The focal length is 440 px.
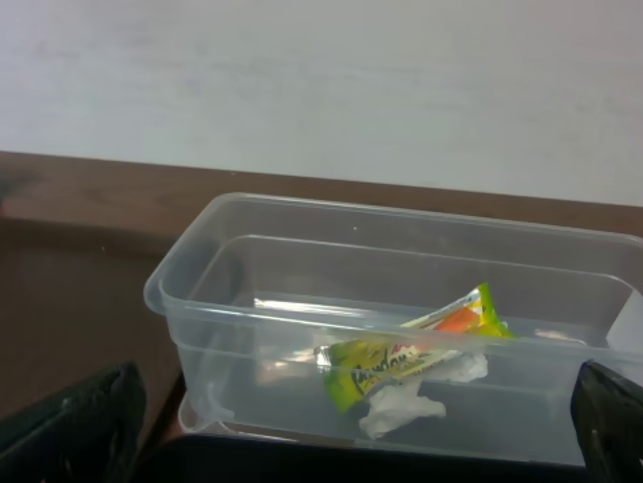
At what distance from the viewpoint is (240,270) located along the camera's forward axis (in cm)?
35.0

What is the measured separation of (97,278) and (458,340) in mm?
334

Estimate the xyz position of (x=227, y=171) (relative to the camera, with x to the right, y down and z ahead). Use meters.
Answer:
(-0.133, -0.101, 0.632)

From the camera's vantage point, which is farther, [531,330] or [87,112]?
[87,112]

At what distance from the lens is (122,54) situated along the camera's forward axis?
56.3 cm

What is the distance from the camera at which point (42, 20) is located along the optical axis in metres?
0.554

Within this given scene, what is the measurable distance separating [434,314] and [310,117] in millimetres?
360

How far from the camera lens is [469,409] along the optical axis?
0.239 metres

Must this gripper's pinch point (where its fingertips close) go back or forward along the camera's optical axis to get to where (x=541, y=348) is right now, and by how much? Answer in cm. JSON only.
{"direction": "forward", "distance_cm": 10.8}

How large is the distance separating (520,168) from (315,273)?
0.377 m

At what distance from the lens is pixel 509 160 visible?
0.573 meters

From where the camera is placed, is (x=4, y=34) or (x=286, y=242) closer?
(x=286, y=242)

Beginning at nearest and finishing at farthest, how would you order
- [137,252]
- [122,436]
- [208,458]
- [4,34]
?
[122,436] → [208,458] → [137,252] → [4,34]

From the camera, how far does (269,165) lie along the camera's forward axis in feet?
2.036

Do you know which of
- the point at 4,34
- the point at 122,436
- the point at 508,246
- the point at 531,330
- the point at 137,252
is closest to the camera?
the point at 122,436

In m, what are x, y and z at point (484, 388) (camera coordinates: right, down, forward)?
(0.086, 0.077, 0.224)

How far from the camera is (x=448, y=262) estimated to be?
33.2 centimetres

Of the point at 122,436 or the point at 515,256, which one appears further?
the point at 515,256

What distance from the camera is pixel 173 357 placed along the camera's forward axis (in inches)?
12.77

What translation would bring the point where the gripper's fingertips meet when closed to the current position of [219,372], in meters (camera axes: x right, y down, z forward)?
(-0.064, 0.040, 0.157)

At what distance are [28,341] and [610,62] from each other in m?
0.654

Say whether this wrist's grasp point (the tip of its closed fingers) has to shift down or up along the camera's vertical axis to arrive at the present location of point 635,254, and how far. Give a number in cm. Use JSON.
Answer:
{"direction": "up", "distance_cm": 2.5}

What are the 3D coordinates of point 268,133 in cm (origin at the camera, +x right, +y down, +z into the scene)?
(-7.0, -14.6, 59.5)

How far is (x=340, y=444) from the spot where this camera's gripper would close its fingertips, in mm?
189

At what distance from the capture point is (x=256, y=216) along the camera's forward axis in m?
0.333

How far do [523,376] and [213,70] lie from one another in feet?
1.663

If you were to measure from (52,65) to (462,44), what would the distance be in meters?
0.521
